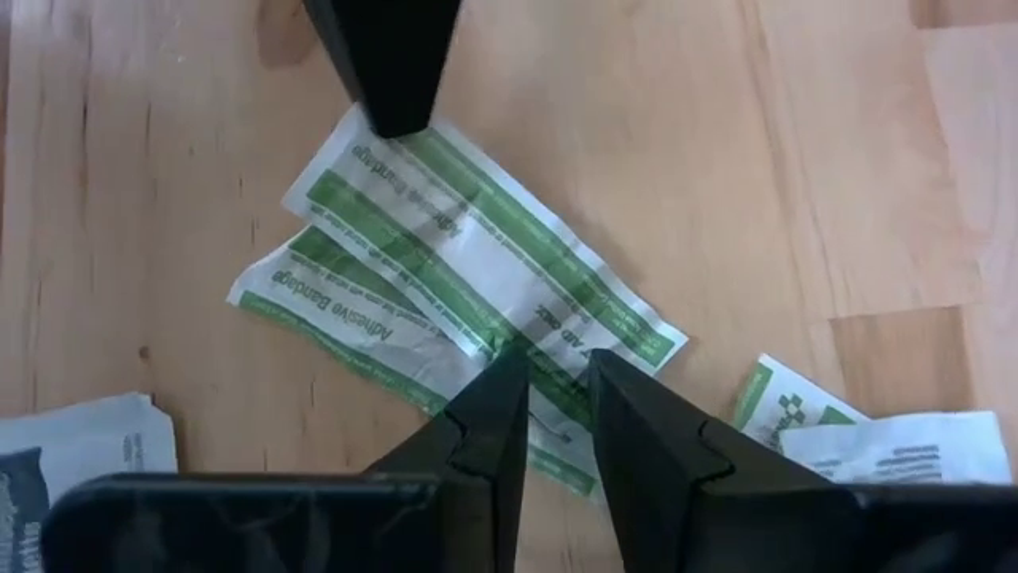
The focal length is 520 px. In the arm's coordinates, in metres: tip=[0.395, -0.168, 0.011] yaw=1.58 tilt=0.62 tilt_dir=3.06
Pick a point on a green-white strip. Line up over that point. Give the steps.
Green-white strip: pixel (430, 145)
Spot straight below the gripper: (560, 380)
Gap right in the picture ≈ -0.029 m
Gap up in the picture ≈ 0.050 m
Picture right, in the arm's axes = (cos(yaw), sin(yaw)) = (cos(1.58), sin(1.58)) = (-0.009, 1.000)
Picture up, in the arm's axes = (-sin(yaw), cos(yaw)) = (-1.000, -0.009)
Move = gap right × picture right + gap up × picture up = -0.029 × (-0.009, 1.000) + 0.050 × (-1.000, -0.009) = (-0.050, -0.029) m
Goal = tip + move = (0.395, -0.168) + (-0.050, -0.029) = (0.345, -0.197) m
Length of the move = √((-0.050)² + (-0.029)²) = 0.058 m
Already lined up (within 0.02 m)? 0.058 ≥ 0.02, so no
